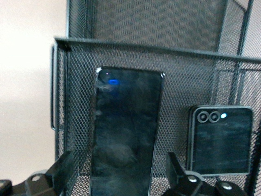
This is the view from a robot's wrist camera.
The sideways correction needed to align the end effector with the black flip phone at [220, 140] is 11.2 cm right.
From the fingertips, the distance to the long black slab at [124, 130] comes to 2.6 cm.
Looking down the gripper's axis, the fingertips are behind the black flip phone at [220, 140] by 1.4 cm.
